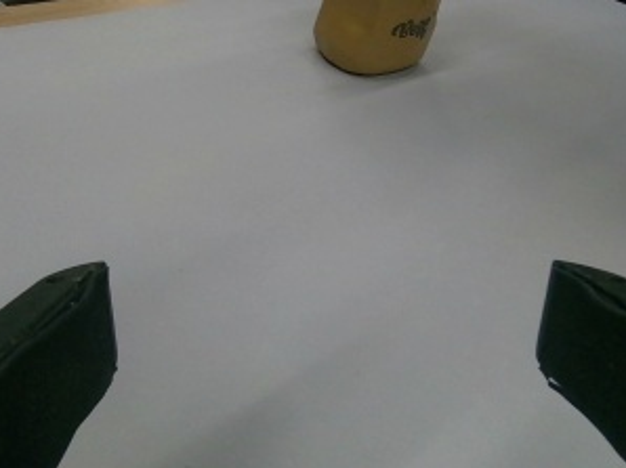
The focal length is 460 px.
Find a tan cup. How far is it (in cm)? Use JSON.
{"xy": [374, 36], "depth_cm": 29.9}
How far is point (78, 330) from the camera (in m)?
0.08
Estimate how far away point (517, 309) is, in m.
0.19
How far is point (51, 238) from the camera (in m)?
0.19
